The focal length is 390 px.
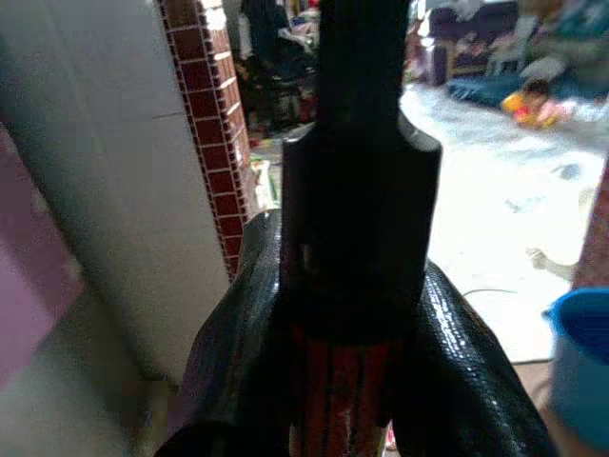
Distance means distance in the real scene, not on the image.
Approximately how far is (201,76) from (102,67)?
0.18 metres

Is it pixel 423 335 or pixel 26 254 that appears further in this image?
pixel 26 254

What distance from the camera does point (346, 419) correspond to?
0.225 feet

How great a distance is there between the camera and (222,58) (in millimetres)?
696

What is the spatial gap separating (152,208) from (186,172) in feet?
0.38

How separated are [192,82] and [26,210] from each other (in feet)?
1.15

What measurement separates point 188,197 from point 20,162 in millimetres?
284

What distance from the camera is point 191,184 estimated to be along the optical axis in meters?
0.78

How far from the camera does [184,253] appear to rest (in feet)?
2.83

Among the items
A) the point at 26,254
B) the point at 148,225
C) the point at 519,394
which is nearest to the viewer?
the point at 519,394

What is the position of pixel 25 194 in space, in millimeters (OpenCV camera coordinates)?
(-472, -52, 652)

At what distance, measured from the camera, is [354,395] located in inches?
2.58

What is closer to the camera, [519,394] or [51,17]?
[519,394]

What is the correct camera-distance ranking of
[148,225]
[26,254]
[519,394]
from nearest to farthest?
1. [519,394]
2. [26,254]
3. [148,225]

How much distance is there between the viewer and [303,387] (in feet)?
0.22

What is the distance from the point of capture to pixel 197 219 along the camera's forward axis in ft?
2.68

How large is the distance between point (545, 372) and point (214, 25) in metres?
1.10

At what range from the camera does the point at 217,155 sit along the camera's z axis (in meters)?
0.73

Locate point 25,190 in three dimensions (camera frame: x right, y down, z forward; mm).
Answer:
(-473, -58, 655)

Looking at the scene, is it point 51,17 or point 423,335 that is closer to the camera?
point 423,335

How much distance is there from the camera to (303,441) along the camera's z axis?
0.07 meters

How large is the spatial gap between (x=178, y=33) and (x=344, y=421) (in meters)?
0.69

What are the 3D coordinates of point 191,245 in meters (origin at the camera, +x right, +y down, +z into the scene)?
(-0.249, 0.043, 0.850)
